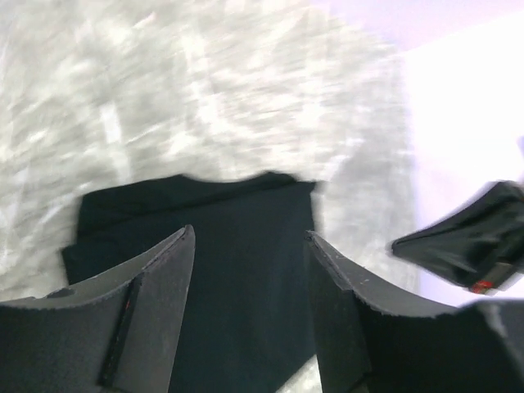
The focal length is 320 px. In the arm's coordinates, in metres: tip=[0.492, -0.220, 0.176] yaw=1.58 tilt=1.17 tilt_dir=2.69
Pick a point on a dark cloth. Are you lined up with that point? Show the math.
Dark cloth: pixel (246, 335)
Spot straight below the gripper: (119, 231)
Gap right in the picture ≈ 0.145 m
Gap up in the picture ≈ -0.114 m
Picture right, in the arm's axes = (cos(yaw), sin(yaw)) = (cos(1.58), sin(1.58)) = (-0.009, 1.000)
Picture up, in the arm's axes = (-sin(yaw), cos(yaw)) = (-1.000, -0.009)
Move = gap right · picture right + gap up · picture up = 0.145 · (-0.009, 1.000) + (-0.114) · (-1.000, -0.009) = (0.113, 0.146) m
New position = tip + move = (0.492, -0.220) + (0.113, 0.146) = (0.605, -0.074) m
Distance to move = √(0.113² + 0.146²) = 0.185 m
Lined up (within 0.02 m)? 0.185 ≥ 0.02, so no
